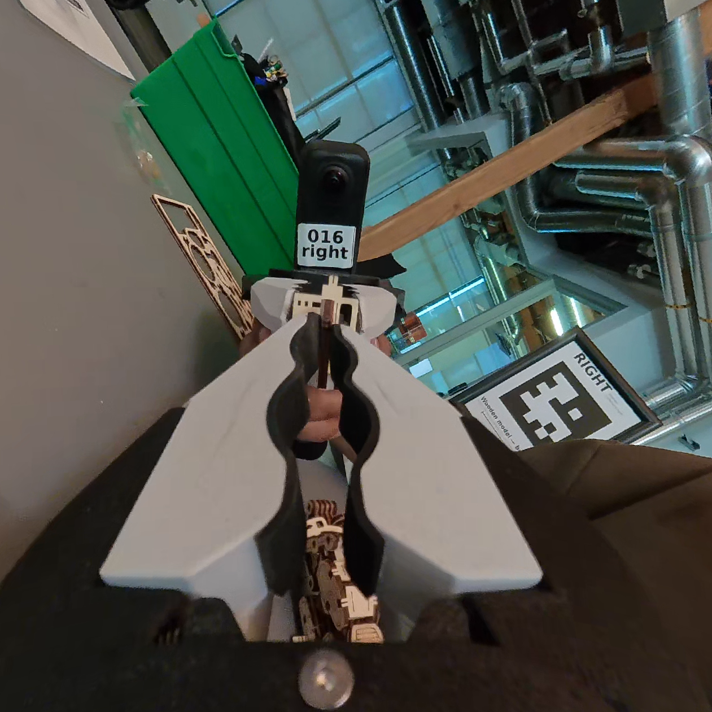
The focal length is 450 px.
<question>How do the green crate at (213, 156) and the point at (680, 46) compare, which is closer to the camera?</question>
<answer>The green crate at (213, 156).</answer>
<question>Which is further into the scene, the brown sleeve at (671, 531) or the plate at (328, 305)?</question>
<answer>The brown sleeve.</answer>
<question>I'd like the distance from the camera to the point at (530, 38).</question>
<answer>About 387.2 centimeters.</answer>
